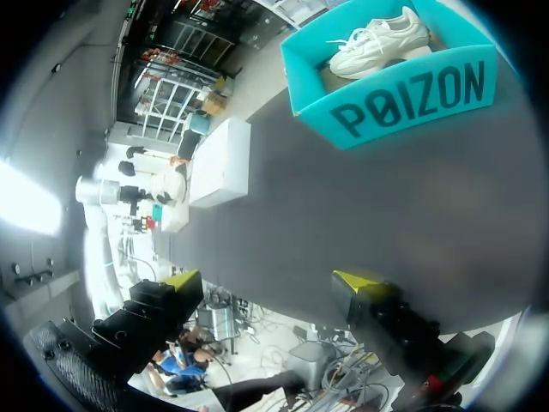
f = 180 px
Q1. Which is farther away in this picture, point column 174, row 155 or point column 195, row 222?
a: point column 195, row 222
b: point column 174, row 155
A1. b

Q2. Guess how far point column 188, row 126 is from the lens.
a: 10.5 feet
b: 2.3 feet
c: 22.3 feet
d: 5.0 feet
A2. a

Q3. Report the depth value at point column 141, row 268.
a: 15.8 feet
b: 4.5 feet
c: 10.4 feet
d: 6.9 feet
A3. c

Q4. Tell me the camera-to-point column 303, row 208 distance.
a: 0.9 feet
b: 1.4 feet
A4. b

